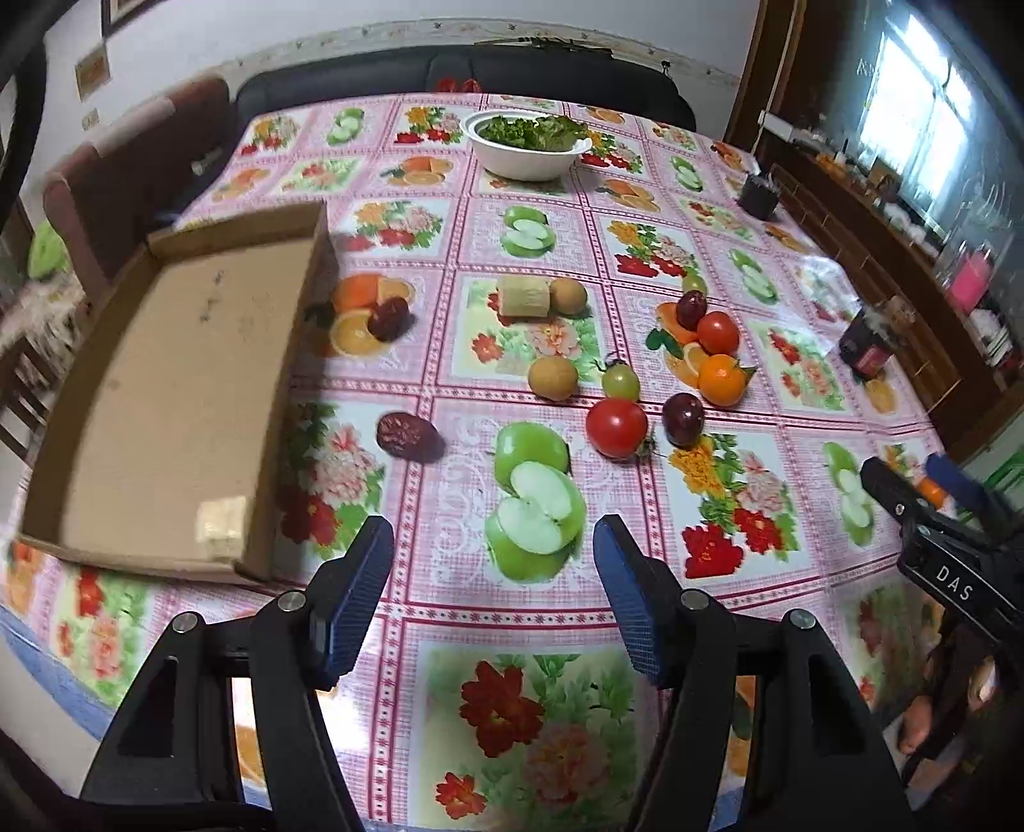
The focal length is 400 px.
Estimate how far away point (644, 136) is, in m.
0.46
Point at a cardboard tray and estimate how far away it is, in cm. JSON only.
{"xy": [164, 378], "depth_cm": 20.6}
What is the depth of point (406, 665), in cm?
14.1
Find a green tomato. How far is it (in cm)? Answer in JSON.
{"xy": [619, 383], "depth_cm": 21.7}
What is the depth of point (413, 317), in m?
0.26
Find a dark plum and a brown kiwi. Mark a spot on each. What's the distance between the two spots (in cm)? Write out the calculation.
Dark plum: at (683, 410), depth ≈ 20.2 cm
Brown kiwi: at (552, 378), depth ≈ 21.3 cm
Gap across the image ≈ 7.6 cm
Depth gap = 21.3 - 20.2 = 1.1 cm
Total distance = sqrt(gap across the image^2 + depth gap^2) = sqrt(7.6^2 + 1.1^2) = 7.7 cm
